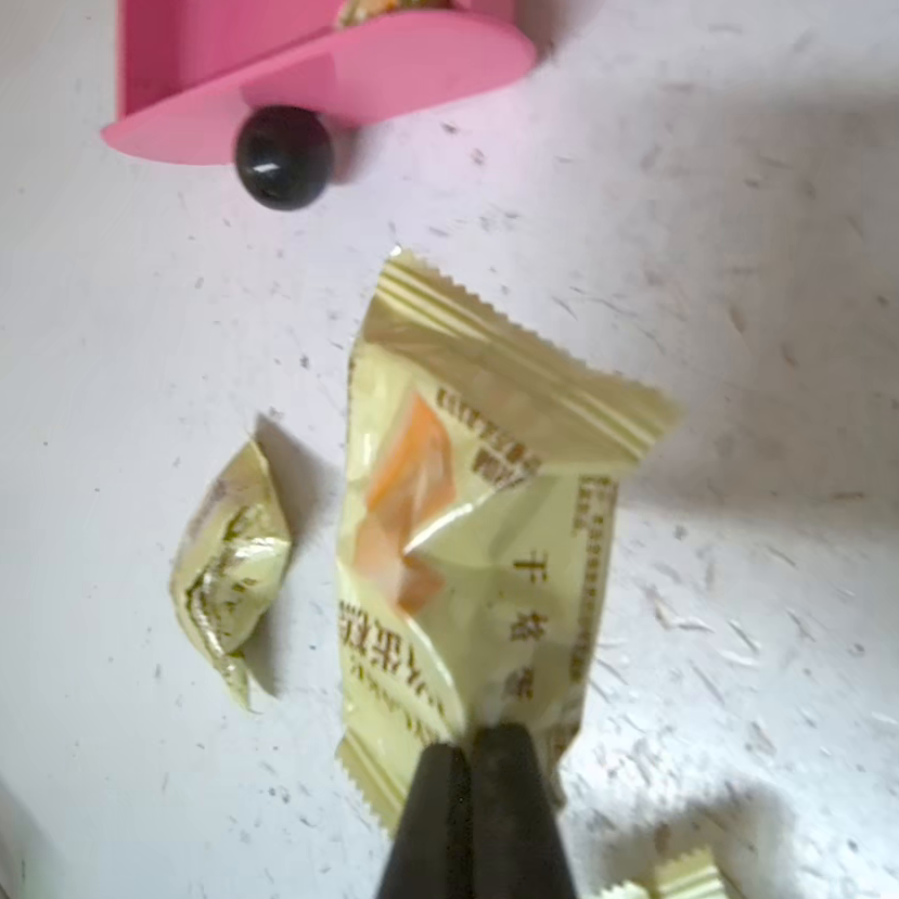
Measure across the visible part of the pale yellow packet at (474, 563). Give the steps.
True size ≈ 3.7 cm
Edges: (340, 522), (602, 603)
Size in the image = √((602 − 340)² + (603 − 522)²) = 274 px
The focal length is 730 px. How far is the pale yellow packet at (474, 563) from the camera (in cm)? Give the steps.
Distance = focal length × true size / size in the image = 730 × 3.7 / 274 = 9.9 cm
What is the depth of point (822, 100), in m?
0.15
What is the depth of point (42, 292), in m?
0.39
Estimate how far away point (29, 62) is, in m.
0.42
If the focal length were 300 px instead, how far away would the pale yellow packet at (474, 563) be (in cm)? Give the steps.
Distance = focal length × true size / size in the image = 300 × 3.7 / 274 = 4.1 cm
